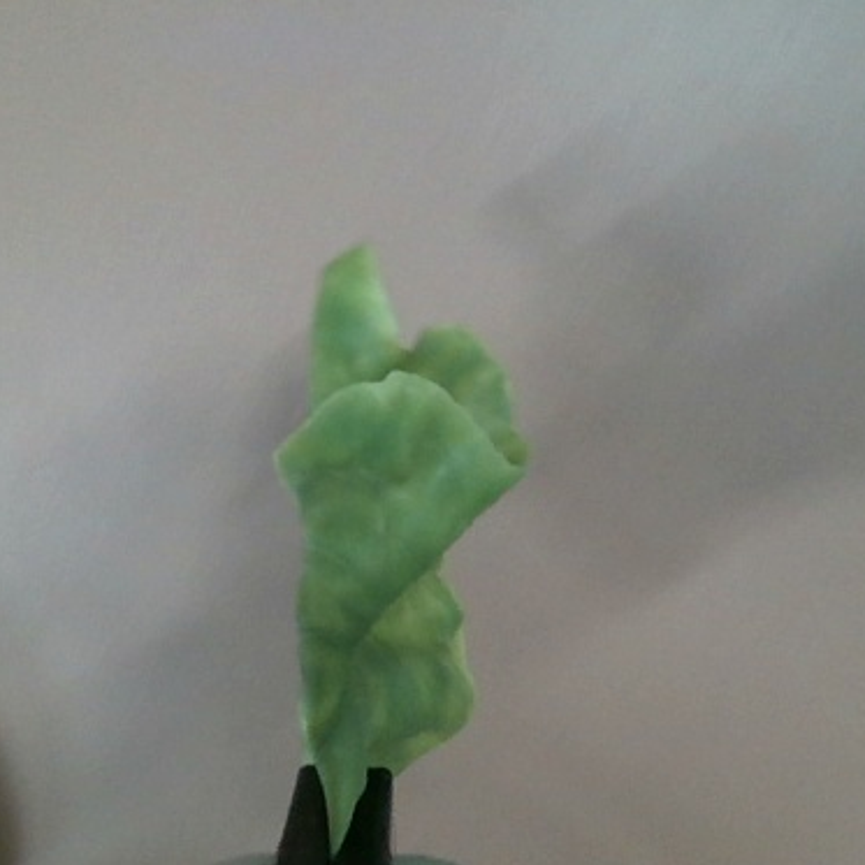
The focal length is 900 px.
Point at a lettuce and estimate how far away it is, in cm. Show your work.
Position in the image: (406, 451)
Opposite edges: (326, 793), (430, 329)
Apparent span = √((430 - 326)² + (793 - 329)²) = 476 px
Physical span ≈ 8.1 cm
Distance = focal length · physical span / apparent span = 900 · 8.1 / 476 = 15.3 cm
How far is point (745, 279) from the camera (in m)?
0.237
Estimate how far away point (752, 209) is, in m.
0.233
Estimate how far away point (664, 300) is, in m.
0.241
